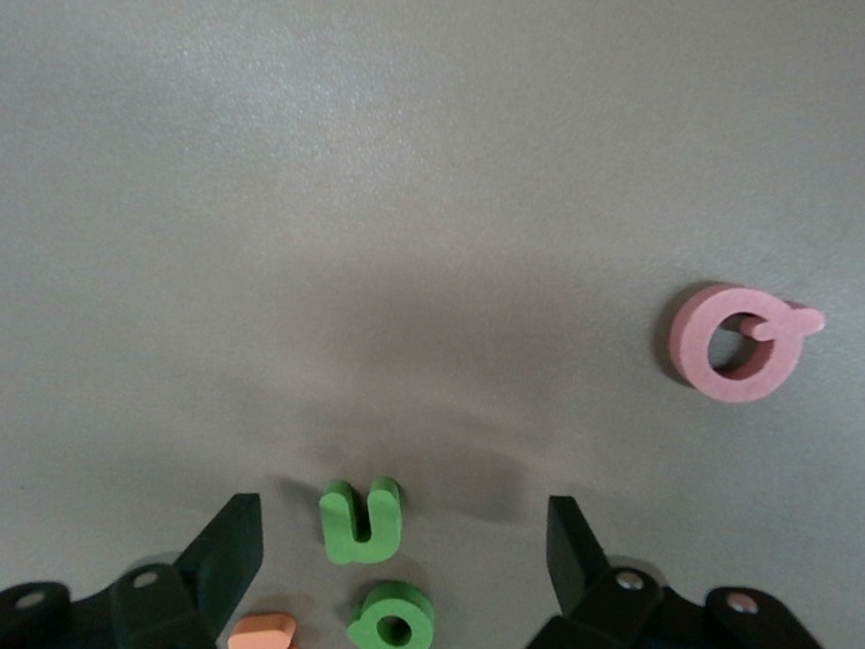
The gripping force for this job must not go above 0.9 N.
### How far is the round green letter at (393, 619) laterally from where the fingertips are in meters?
0.004 metres to the left

### how far left-right is the orange letter at (264, 630) relative to the hand
(Unit: meters)
0.045 metres to the left

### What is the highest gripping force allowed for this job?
The highest gripping force allowed is 0.9 N.

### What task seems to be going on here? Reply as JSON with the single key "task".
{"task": "picking up toy letters"}

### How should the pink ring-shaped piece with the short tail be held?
Gently, by its outer edges

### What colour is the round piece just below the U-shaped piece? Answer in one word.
Green

